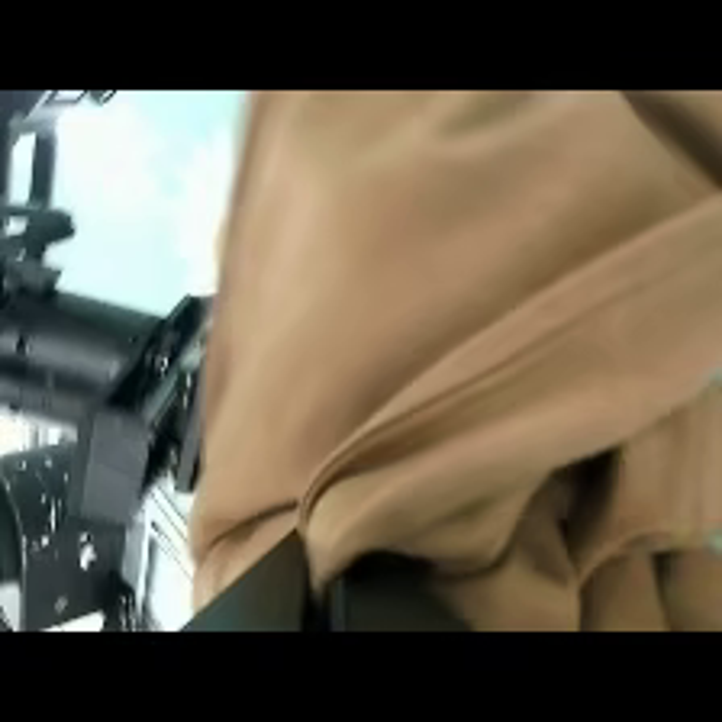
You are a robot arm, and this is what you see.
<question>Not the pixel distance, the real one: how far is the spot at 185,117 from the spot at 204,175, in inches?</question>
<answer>Around 1.3 in, point to point.</answer>
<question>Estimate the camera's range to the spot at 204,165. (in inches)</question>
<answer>The spot at 204,165 sits about 15.2 in away.</answer>
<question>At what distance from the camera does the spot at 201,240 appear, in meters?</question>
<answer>Roughly 0.407 m.</answer>
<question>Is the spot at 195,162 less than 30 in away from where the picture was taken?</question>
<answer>yes</answer>
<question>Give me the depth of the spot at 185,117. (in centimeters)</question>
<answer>39.1 cm or so.</answer>
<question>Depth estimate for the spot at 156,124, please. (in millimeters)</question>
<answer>418 mm.</answer>
